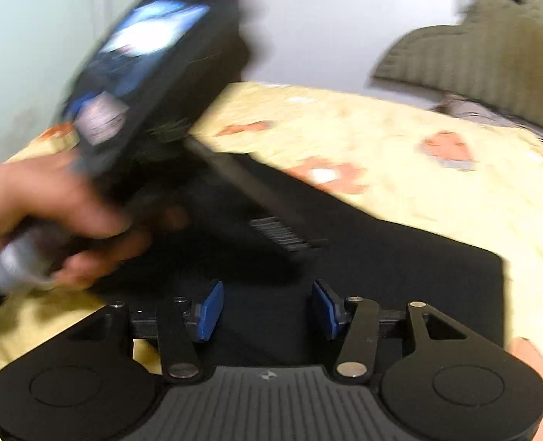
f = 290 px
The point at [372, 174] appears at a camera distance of 0.32 m.
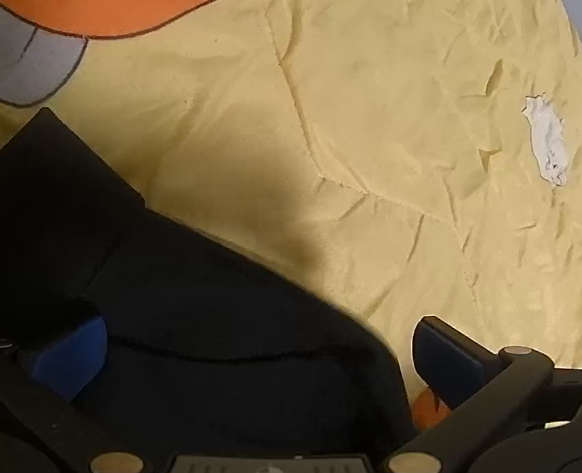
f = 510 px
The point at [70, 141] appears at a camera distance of 0.14 m.
